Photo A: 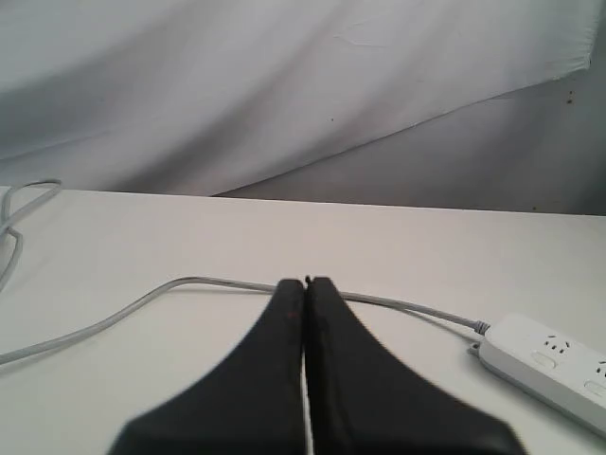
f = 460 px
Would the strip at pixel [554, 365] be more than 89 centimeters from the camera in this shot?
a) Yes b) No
b) No
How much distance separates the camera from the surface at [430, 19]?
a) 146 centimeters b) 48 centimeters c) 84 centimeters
c) 84 centimeters
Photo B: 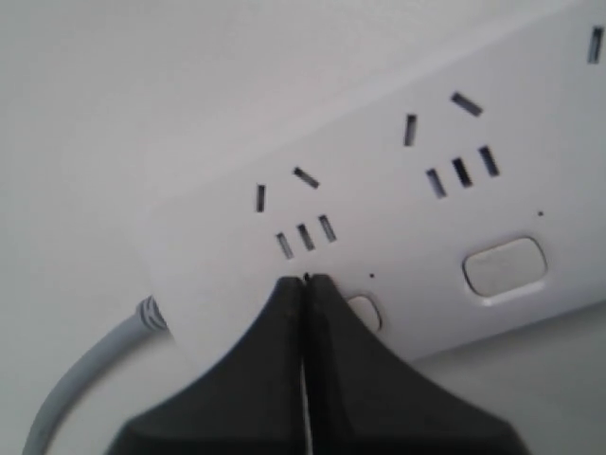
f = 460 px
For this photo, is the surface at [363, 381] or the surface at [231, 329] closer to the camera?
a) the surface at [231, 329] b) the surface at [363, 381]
b) the surface at [363, 381]
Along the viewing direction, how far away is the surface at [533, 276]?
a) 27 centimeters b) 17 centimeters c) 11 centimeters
c) 11 centimeters
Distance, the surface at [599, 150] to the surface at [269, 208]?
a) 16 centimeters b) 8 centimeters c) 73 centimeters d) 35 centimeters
b) 8 centimeters
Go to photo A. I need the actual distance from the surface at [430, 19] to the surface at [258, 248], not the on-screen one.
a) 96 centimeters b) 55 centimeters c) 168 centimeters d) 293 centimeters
b) 55 centimeters
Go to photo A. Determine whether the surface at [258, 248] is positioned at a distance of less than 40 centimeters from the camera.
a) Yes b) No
b) No
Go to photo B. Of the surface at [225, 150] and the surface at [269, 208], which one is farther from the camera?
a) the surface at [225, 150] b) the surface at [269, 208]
a) the surface at [225, 150]
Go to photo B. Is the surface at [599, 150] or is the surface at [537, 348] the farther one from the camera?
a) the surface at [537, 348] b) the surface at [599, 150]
a) the surface at [537, 348]
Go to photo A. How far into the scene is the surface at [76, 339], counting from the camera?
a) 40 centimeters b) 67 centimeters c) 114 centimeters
a) 40 centimeters
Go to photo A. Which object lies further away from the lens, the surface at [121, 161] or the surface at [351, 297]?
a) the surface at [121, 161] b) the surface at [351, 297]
a) the surface at [121, 161]
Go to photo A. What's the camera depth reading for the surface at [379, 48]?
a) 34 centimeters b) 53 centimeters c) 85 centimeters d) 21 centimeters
c) 85 centimeters
